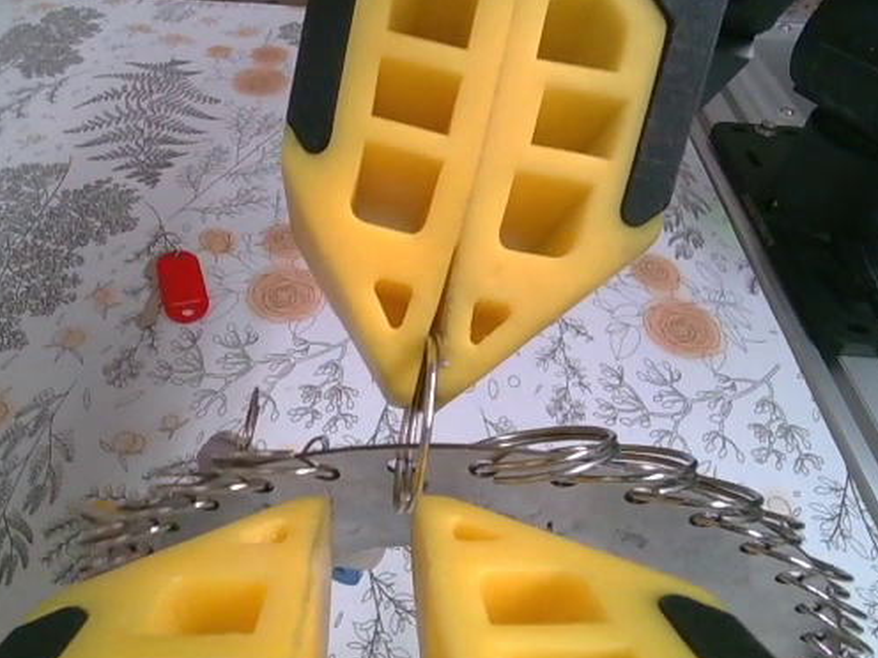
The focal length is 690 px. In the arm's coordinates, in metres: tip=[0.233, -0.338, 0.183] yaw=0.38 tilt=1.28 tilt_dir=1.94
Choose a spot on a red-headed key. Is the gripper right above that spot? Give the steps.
Red-headed key: pixel (177, 285)
Where the gripper would land: below the picture
Gap right in the picture ~ -0.091 m
Gap up in the picture ~ 0.206 m
Picture right, in the arm's axes = (cos(yaw), sin(yaw)) = (cos(0.38), sin(0.38)) = (0.929, 0.371)
Picture up, in the arm's axes = (-sin(yaw), cos(yaw)) = (-0.371, 0.929)
Move = gap right * picture right + gap up * picture up = -0.091 * (0.929, 0.371) + 0.206 * (-0.371, 0.929) = (-0.161, 0.158) m
Goal = tip + move = (0.233, -0.338) + (-0.161, 0.158) = (0.072, -0.180) m
Length of the move = sqrt((-0.161)**2 + 0.158**2) = 0.226 m
Lined up (within 0.02 m)? 0.226 >= 0.02, so no
